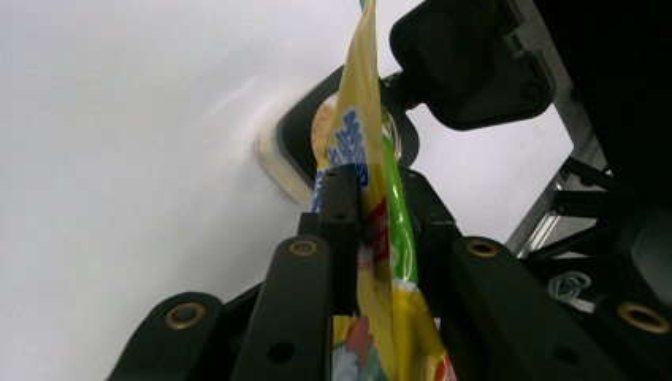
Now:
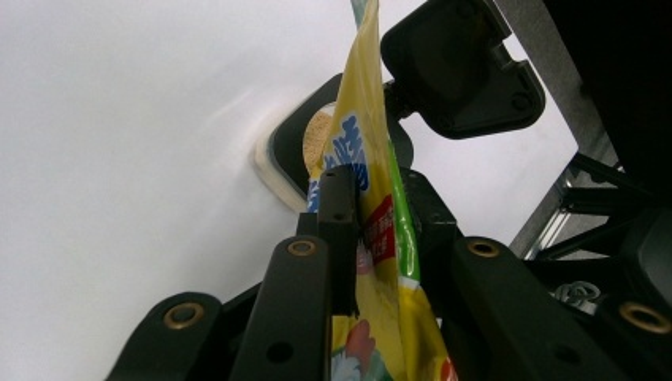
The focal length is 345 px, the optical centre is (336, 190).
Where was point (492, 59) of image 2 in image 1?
[503, 47]
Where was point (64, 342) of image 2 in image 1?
[62, 330]
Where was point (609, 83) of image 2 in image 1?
[599, 88]
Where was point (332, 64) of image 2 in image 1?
[337, 54]
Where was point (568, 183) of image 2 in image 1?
[558, 186]
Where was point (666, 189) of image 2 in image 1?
[652, 193]
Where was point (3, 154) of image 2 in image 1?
[3, 137]
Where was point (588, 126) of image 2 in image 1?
[578, 130]
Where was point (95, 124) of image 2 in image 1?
[98, 109]
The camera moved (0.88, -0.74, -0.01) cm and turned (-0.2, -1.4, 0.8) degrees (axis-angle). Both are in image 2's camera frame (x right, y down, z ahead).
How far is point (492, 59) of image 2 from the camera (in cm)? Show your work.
Same point in image 1: (503, 47)
Lens distortion: small
With the camera's turn undone = (503, 47) rotated by (0.2, 1.4, -0.8) degrees = (512, 41)
Disparity in x = 512 − 492 = 20 px
Pixels from centre = 512 − 336 = 176 px
Depth = (focal length × move right − pixels from centre × move ahead) ÷ disparity = (345 × 0.88 − 176 × (-0.01)) ÷ 20 = (303.6 − (-1.76)) ÷ 20 = 305.36 ÷ 20 = 15.3 cm
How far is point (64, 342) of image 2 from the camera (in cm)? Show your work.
Same point in image 1: (62, 330)
Lens distortion: small
With the camera's turn undone = (62, 330) rotated by (0.2, 1.4, -0.8) degrees = (78, 330)
Disparity in x = 78 − 64 = 14 px
Pixels from centre = 78 − 336 = -258 px
Depth = (focal length × move right − pixels from centre × move ahead) ÷ disparity = (345 × 0.88 − (-258) × (-0.01)) ÷ 14 = (303.6 − 2.58) ÷ 14 = 301.02 ÷ 14 = 21.5 cm
